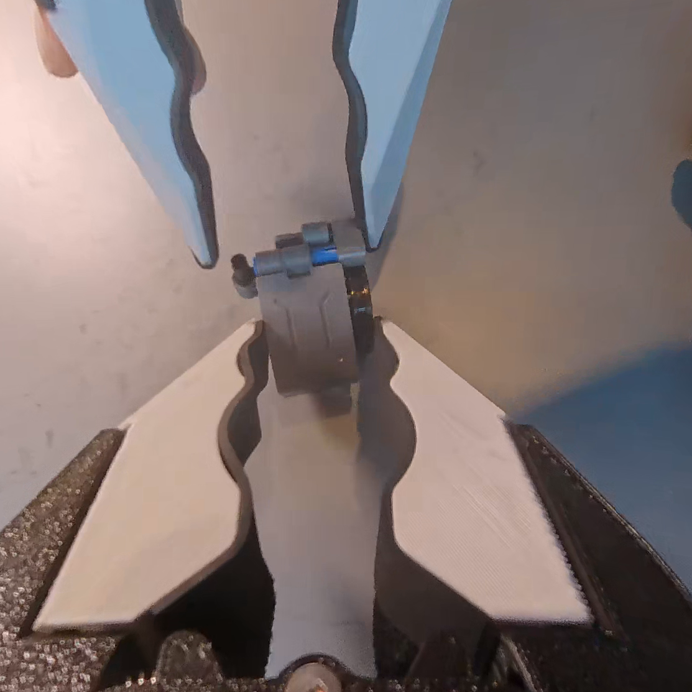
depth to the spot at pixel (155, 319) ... 185 millimetres.
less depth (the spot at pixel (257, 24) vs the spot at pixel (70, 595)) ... The spot at pixel (70, 595).
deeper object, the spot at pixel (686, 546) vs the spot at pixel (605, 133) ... The spot at pixel (605, 133).
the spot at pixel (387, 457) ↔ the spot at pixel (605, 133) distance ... 139 millimetres.
